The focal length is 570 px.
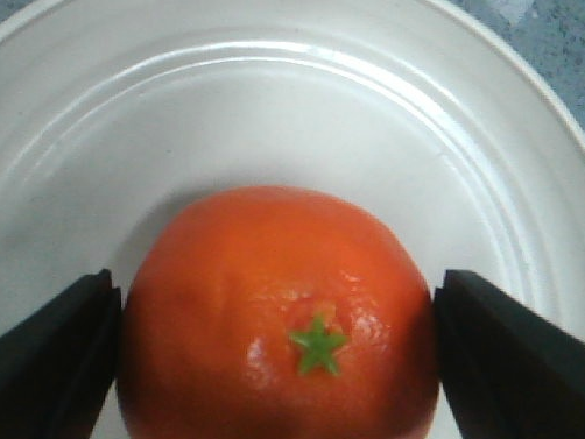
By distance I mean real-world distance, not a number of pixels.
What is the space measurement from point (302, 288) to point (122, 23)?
0.089 meters

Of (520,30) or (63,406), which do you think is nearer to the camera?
(63,406)

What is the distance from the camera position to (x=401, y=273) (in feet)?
0.367

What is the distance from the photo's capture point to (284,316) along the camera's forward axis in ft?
0.323

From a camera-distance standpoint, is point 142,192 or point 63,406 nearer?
point 63,406

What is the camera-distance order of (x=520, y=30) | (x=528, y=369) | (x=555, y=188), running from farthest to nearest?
(x=520, y=30)
(x=555, y=188)
(x=528, y=369)

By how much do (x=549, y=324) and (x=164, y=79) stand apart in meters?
0.116

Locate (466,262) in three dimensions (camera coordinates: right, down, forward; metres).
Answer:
(0.053, 0.013, 0.177)

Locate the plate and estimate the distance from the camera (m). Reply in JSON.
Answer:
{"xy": [254, 65], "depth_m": 0.164}

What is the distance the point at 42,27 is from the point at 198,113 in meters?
0.047

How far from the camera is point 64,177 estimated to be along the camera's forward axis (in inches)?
6.04

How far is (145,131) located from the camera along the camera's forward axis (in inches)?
6.32

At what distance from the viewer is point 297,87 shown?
0.169 meters

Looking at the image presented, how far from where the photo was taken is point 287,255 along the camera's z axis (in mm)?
103

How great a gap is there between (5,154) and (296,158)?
0.079 meters

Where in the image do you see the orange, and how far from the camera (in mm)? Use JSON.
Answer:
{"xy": [282, 333], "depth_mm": 98}

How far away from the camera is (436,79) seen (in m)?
0.171

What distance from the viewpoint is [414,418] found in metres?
0.106

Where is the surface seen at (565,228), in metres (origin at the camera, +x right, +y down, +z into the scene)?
(0.080, 0.002, 0.171)
